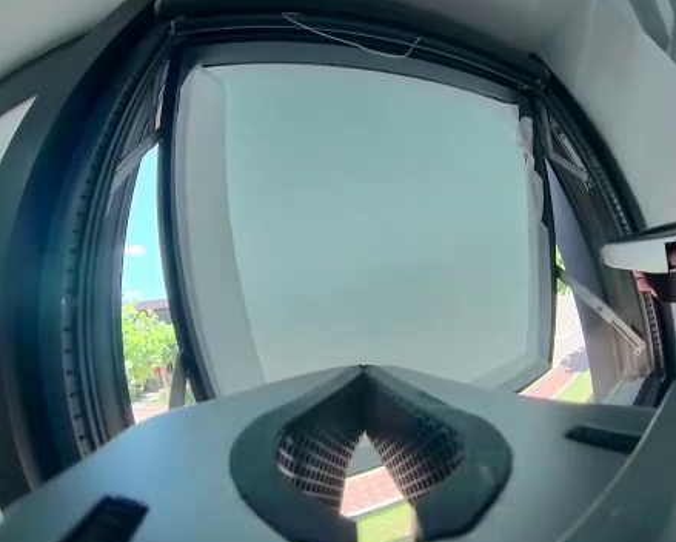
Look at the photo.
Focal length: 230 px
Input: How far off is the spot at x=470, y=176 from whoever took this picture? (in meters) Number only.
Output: 0.423
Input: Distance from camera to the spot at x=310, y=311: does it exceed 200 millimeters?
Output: Yes
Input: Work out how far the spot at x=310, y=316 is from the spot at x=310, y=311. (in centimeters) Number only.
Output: 0.8
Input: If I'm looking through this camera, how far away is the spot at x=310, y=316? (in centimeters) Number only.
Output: 38.6
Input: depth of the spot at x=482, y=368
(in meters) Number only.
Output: 0.476
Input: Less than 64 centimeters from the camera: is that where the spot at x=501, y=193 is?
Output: Yes
